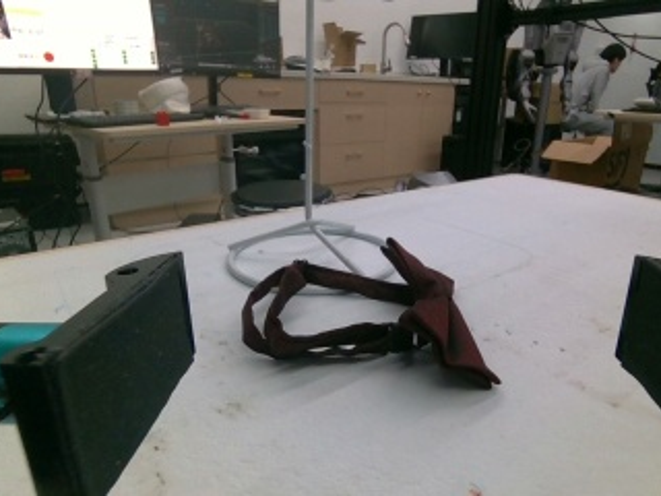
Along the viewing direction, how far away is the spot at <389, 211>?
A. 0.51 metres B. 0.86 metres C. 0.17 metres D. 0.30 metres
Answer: A
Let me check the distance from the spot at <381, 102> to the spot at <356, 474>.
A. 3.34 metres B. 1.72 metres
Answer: A
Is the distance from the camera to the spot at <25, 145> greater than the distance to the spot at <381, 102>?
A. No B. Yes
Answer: A
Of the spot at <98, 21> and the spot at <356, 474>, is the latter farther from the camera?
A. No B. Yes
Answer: A
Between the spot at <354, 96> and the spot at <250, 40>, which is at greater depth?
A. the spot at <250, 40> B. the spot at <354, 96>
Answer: B
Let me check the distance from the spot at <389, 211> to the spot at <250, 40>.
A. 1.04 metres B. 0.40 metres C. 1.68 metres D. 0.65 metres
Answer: C
